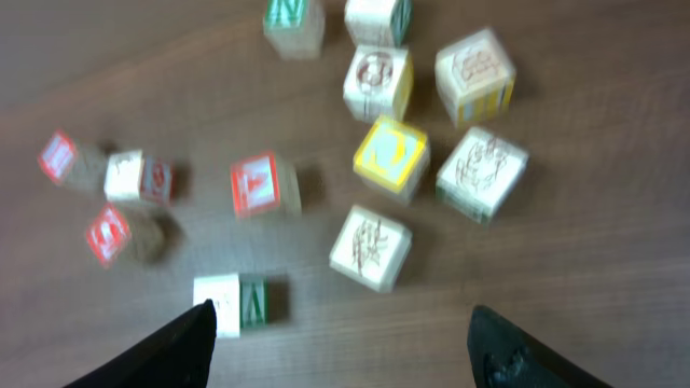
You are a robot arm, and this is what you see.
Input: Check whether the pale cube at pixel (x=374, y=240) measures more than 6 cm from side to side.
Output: No
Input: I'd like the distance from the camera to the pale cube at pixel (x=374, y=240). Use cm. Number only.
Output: 17.4
